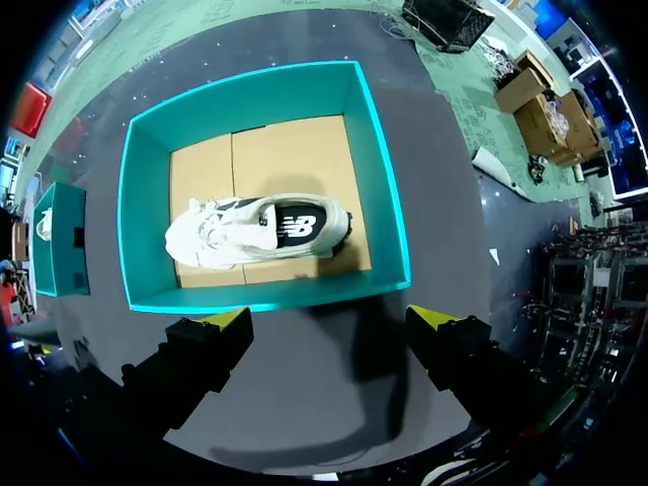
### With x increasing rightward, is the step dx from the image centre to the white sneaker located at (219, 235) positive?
No.

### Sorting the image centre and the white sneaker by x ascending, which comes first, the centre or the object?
The object.

